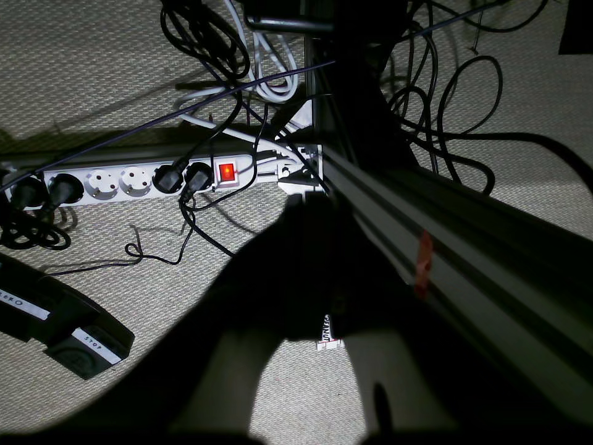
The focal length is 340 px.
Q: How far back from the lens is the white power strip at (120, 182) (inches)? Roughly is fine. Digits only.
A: 18
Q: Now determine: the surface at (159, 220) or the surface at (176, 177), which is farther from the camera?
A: surface at (159, 220)
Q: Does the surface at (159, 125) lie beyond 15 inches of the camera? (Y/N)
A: Y
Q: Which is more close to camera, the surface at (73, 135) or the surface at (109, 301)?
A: surface at (73, 135)
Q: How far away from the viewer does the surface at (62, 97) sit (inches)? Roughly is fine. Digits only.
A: 18
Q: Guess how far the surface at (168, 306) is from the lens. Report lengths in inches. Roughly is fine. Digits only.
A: 24
